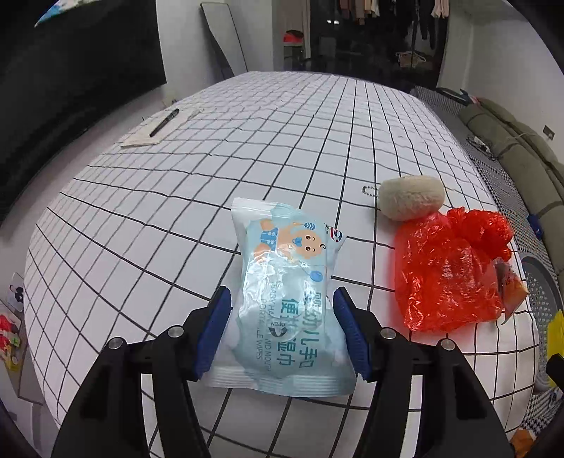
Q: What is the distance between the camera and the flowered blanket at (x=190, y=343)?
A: not in the image
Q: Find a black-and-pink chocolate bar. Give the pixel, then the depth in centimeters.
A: no black-and-pink chocolate bar in this image
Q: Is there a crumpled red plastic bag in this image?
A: yes
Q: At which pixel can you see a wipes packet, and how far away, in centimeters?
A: (x=287, y=299), 8.8cm
